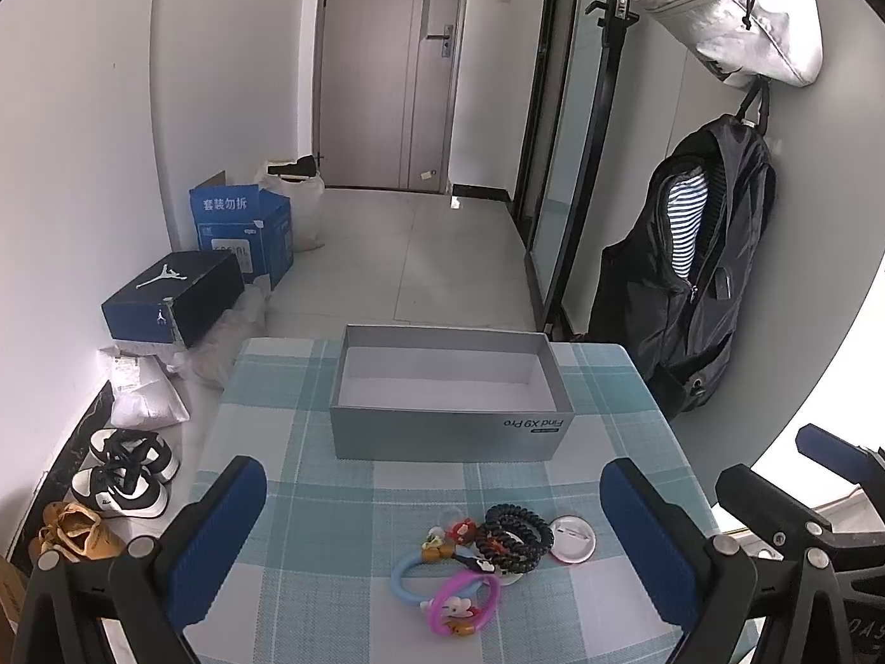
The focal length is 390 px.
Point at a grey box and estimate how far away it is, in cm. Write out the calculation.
Pixel: (416, 394)
Edge pixels: (450, 462), (454, 328)
Span in pixels = √((454 − 450)² + (462 − 328)²) = 134 px
Actual span ≈ 11.5 cm
Depth = focal length × actual span / span in pixels = 390 × 11.5 / 134 = 33.5 cm
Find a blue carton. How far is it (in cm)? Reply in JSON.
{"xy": [246, 219], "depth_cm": 108.8}
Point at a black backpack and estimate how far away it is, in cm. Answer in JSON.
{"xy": [673, 325], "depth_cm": 44.0}
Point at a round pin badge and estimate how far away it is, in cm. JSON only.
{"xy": [575, 546], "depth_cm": 25.1}
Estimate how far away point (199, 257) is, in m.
0.942
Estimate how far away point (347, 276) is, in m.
1.376
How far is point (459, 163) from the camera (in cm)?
216.0
